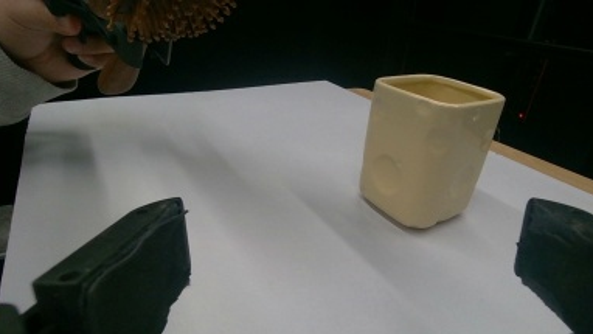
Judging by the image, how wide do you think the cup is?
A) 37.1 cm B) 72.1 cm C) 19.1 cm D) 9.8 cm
D)
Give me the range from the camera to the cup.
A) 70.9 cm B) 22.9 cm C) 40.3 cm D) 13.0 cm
B)
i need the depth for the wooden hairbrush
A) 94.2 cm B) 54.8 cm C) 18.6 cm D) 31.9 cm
C)
